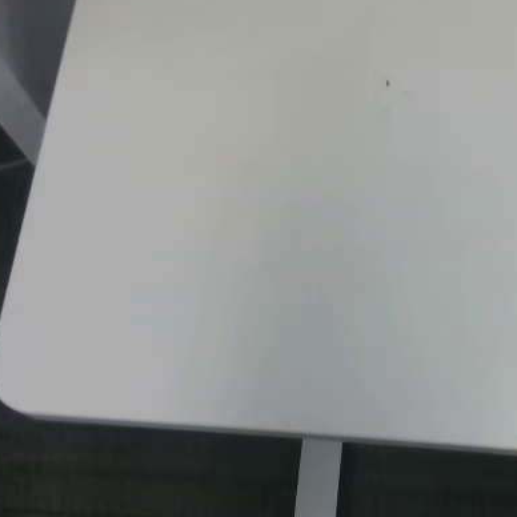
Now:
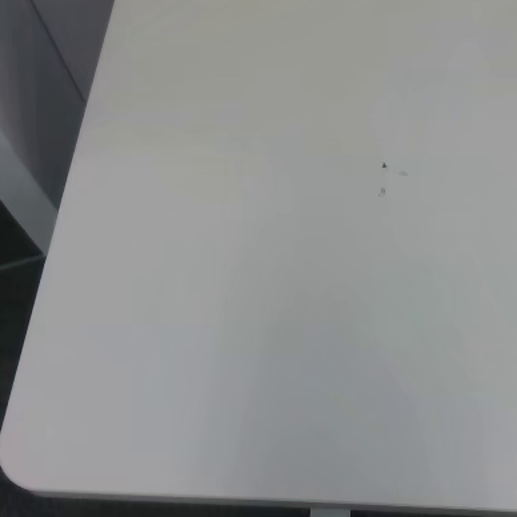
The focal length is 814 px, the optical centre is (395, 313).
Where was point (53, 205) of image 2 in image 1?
[41, 114]
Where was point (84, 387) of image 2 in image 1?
[75, 310]
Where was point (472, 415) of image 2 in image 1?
[471, 351]
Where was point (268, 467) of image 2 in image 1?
[263, 397]
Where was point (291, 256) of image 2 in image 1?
[289, 180]
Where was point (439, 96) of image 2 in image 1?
[449, 11]
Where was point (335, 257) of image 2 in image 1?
[335, 183]
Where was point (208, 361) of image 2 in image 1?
[203, 288]
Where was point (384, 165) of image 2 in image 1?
[388, 82]
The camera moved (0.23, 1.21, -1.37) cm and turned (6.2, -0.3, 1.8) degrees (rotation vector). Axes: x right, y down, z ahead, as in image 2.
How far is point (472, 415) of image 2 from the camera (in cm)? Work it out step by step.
Match in image 1: (471, 351)
Lens distortion: small
With the camera's turn undone = (471, 351) rotated by (-6.2, 0.3, -1.8) degrees = (479, 438)
Shift in y = 438 - 415 = 23 px
Pixels from centre = 438 - 313 = 125 px
Depth = (focal length * move down - pixels from centre * move ahead) / shift = (814 * 1.21 - 125 * (-1.37)) / 23 = (984.94 - (-171.25)) / 23 = 1156.19 / 23 = 50.3 cm
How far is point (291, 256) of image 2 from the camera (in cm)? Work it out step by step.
Match in image 1: (289, 180)
Lens distortion: small
With the camera's turn undone = (289, 180) rotated by (-6.2, 0.3, -1.8) degrees = (292, 273)
Shift in y = 273 - 256 = 17 px
Pixels from centre = 273 - 313 = -40 px
Depth = (focal length * move down - pixels from centre * move ahead) / shift = (814 * 1.21 - (-40) * (-1.37)) / 17 = (984.94 - 54.8) / 17 = 930.14 / 17 = 54.7 cm
